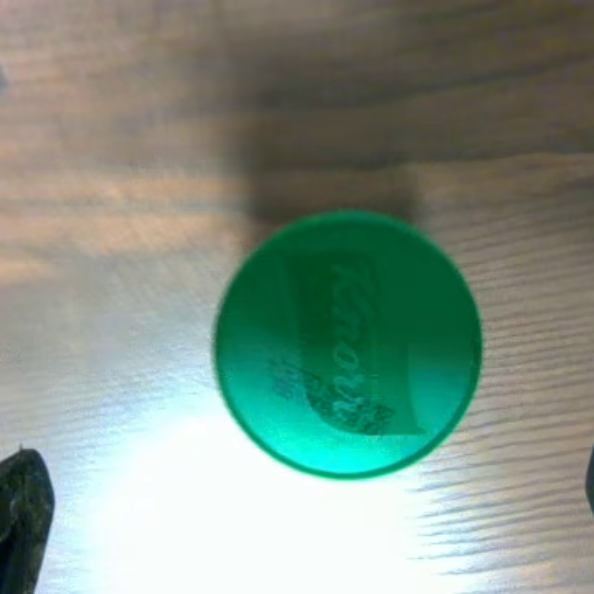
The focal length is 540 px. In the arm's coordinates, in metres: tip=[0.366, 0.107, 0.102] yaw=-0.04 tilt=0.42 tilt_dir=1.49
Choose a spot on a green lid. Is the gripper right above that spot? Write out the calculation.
Green lid: at (350, 322)
Spot straight below the gripper: (304, 442)
Error right in the picture ≈ 0.010 m
Error up in the picture ≈ 0.027 m
Picture right, in the arm's axes = (cos(yaw), sin(yaw)) = (cos(-0.04), sin(-0.04)) = (0.999, -0.040)
Picture up, in the arm's axes = (-sin(yaw), cos(yaw)) = (0.040, 0.999)
Move = error right × picture right + error up × picture up = 0.010 × (0.999, -0.040) + 0.027 × (0.040, 0.999) = (0.011, 0.027) m
Goal = tip + move = (0.366, 0.107) + (0.011, 0.027) = (0.377, 0.134) m
Distance to move = √(0.011² + 0.027²) = 0.029 m
Lined up (within 0.02 m)? 0.029 ≥ 0.02, so no
